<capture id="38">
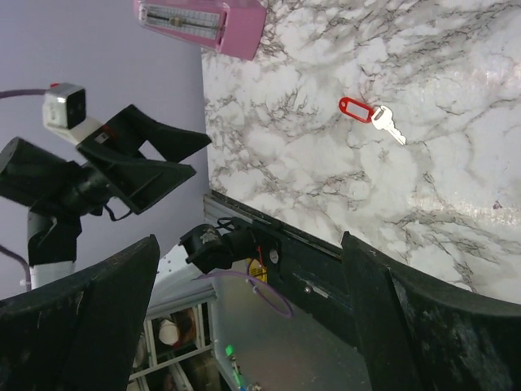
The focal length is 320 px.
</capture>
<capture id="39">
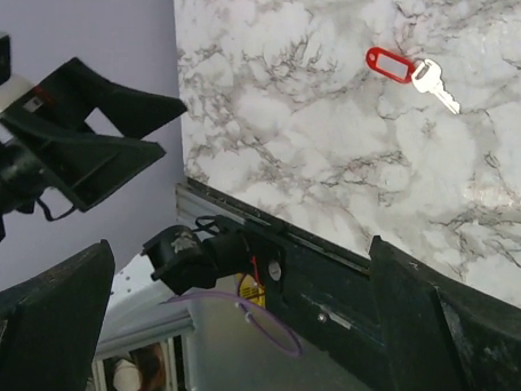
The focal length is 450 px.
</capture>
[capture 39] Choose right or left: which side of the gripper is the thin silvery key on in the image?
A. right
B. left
A. right
